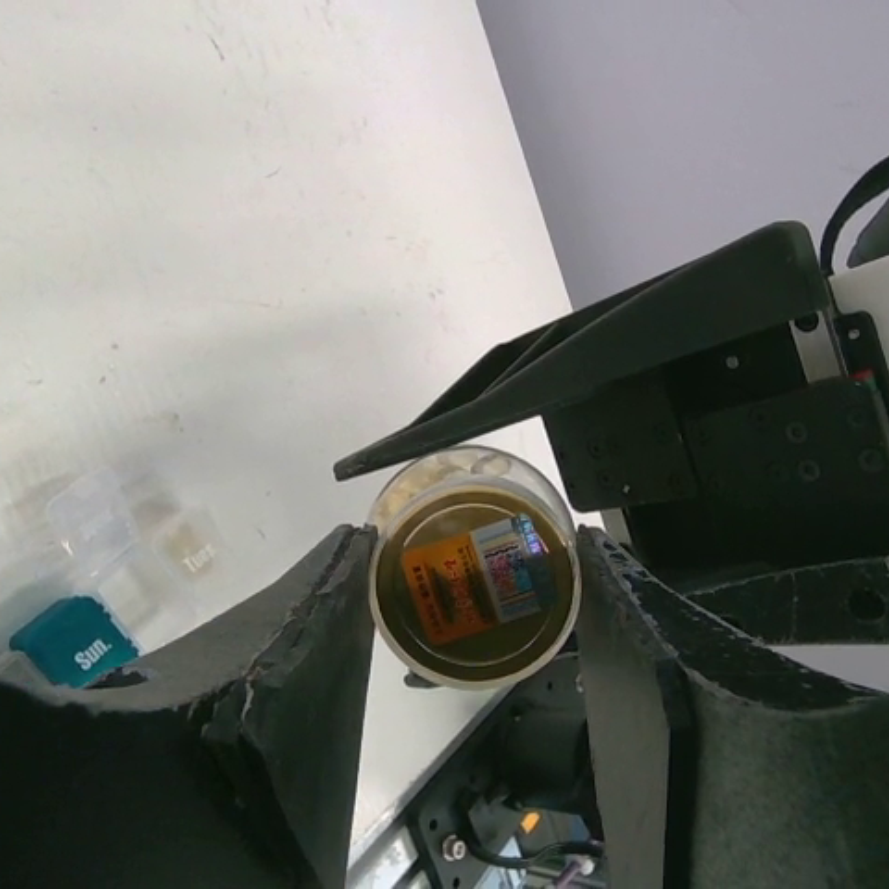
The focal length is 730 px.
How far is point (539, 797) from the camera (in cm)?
43.5
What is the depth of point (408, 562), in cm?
13.5
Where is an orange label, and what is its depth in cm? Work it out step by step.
Position in the image: (445, 578)
Endpoints: (433, 543), (464, 636)
Apparent span = sqrt((464 - 433)**2 + (636 - 543)**2) = 98 px
True span ~ 1.8 cm
Depth = focal length * true span / apparent span = 730 * 1.8 / 98 = 13.4 cm
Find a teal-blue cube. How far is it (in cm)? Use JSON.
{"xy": [75, 643], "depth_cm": 26.3}
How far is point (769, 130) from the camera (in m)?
0.554
